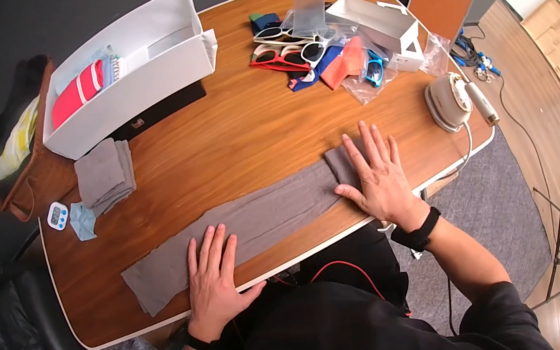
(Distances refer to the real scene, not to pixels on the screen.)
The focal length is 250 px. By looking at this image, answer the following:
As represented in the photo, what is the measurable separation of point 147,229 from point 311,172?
35.4 centimetres

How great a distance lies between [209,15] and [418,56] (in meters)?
0.582

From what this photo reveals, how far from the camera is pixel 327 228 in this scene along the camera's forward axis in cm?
45.2

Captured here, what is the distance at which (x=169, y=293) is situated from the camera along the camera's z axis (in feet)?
1.383

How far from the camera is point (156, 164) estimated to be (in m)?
0.499

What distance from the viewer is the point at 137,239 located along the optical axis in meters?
0.446

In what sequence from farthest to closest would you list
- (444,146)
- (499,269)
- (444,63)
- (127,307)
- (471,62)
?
(471,62) > (444,63) > (444,146) > (127,307) > (499,269)

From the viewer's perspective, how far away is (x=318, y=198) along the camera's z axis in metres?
0.468

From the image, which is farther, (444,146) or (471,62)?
(471,62)

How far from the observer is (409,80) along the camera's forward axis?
529mm

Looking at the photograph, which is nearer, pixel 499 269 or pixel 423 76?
pixel 499 269

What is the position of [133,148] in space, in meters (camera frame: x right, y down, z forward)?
(-0.342, -0.065, 0.511)

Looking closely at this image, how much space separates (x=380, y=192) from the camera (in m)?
0.405

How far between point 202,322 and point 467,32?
236.7cm

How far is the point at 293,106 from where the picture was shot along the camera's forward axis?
518 millimetres

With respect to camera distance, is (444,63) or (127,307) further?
(444,63)

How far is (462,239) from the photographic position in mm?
323

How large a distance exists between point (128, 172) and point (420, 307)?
1.306 meters

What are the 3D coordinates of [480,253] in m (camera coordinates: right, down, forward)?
(0.327, 0.128, 0.303)

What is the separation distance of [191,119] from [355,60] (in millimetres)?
381

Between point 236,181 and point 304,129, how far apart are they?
17.3cm

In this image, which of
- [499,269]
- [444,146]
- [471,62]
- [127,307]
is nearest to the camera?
[499,269]

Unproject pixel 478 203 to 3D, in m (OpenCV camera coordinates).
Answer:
(1.114, 0.149, 1.091)
